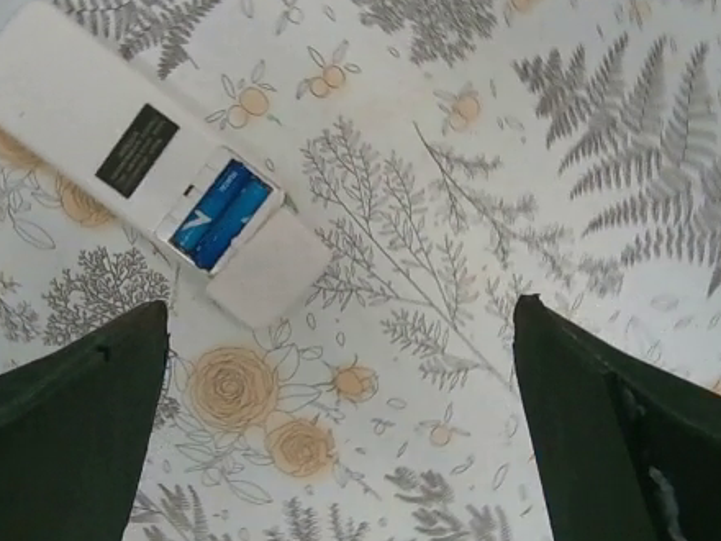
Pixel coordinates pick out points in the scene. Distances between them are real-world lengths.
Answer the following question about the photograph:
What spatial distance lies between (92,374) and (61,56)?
0.637ft

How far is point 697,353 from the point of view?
1.000 feet

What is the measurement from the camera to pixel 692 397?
9.3 cm

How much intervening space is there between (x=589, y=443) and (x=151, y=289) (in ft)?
0.723

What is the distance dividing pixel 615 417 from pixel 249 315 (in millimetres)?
201

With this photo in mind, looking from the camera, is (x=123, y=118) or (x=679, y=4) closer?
(x=123, y=118)

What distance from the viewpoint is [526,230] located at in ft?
0.958

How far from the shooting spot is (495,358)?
0.979 ft

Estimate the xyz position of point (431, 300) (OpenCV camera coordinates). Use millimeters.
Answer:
(32, 13, 293)

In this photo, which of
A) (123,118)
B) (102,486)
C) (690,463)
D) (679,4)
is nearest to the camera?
(690,463)

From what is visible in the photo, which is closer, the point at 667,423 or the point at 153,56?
the point at 667,423

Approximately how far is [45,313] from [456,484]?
202 millimetres

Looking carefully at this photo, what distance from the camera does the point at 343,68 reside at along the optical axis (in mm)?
278

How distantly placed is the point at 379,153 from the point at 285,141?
4.1 cm

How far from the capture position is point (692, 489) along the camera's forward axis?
0.076 meters

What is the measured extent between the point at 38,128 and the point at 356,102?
132mm

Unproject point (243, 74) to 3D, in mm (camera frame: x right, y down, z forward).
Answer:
(-51, -85, 275)

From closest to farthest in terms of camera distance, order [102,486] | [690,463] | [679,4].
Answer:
[690,463] < [102,486] < [679,4]

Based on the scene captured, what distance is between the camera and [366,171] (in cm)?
28.4

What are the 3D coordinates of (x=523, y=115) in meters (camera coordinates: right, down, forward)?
(0.073, -0.069, 0.286)

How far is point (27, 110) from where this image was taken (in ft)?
0.831

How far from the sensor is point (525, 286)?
0.295 metres

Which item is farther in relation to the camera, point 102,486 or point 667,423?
point 102,486
